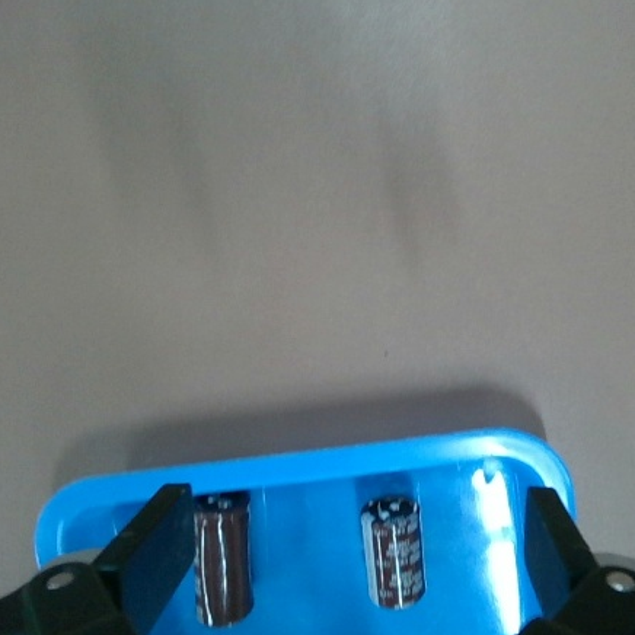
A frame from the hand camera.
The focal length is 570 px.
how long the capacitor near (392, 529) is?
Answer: roughly 0.053 m
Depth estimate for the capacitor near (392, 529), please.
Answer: roughly 0.270 m
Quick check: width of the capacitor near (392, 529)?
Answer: roughly 0.027 m
